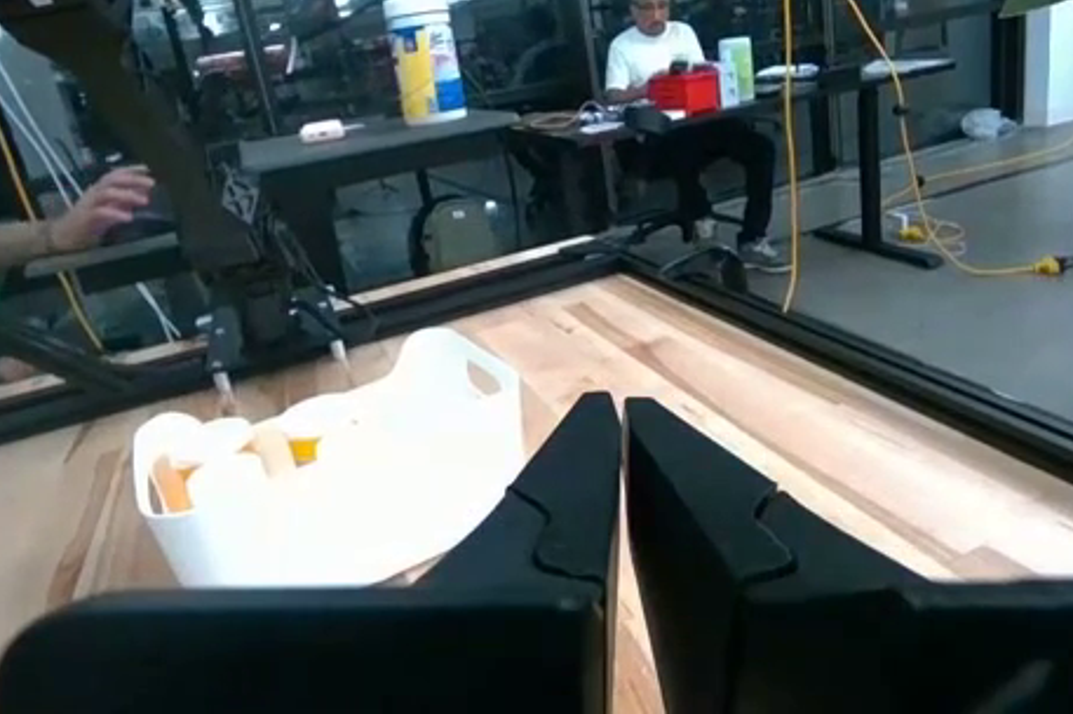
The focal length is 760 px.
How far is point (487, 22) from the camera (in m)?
3.42
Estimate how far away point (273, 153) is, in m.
1.29
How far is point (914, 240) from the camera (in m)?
3.09
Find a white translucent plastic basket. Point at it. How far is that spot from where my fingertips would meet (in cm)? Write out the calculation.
Where the fingertips would meet: pixel (626, 422), depth ≈ 10.9 cm
White translucent plastic basket: pixel (405, 482), depth ≈ 38.5 cm
Ahead = object depth − fingertip depth = 38.5 − 10.9 = 27.6 cm
Right of the fingertips ≈ -8.5 cm
Down from the fingertips ≈ 7.7 cm
Straight-line distance = √(ahead² + right² + down²) = √(27.6² + (-8.5)² + 7.7²) = 29.9 cm
